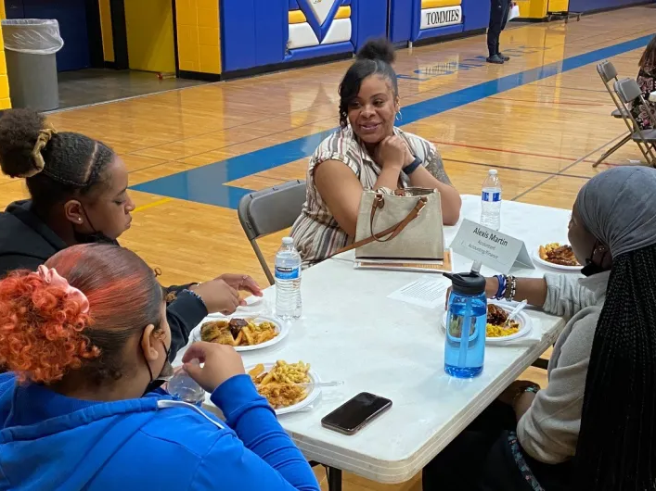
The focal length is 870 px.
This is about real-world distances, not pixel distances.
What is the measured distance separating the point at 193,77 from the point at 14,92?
2.80 m

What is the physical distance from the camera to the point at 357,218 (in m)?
2.70

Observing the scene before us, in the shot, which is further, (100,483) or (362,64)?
(362,64)

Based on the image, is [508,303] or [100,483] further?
[508,303]

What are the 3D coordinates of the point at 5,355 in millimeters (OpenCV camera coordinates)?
(-449, 153, 1236)

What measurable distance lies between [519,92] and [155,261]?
6.92 meters

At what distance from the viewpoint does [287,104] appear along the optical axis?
379 inches

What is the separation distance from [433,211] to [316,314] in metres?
0.51

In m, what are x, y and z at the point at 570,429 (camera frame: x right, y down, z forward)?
(0.53, 0.40, 1.85)

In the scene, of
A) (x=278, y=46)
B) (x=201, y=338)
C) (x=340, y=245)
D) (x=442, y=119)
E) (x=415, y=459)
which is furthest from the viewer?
(x=278, y=46)

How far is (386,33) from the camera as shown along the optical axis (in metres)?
13.6

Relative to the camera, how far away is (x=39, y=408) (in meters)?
1.29

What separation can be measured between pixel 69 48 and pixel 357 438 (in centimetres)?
1113

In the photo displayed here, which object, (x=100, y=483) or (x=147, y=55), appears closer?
(x=100, y=483)

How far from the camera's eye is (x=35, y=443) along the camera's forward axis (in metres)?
1.25

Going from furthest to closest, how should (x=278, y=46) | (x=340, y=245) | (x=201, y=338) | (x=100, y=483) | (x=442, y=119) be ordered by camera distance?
(x=278, y=46), (x=442, y=119), (x=340, y=245), (x=201, y=338), (x=100, y=483)

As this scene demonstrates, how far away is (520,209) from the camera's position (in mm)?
3358

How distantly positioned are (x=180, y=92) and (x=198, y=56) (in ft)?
2.98

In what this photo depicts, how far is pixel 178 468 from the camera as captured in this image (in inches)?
48.7

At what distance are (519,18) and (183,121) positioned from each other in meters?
11.9

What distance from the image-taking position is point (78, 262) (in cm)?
129

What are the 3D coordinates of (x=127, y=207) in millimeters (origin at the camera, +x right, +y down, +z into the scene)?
(-527, -102, 2319)

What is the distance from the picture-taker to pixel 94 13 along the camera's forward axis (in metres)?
11.9
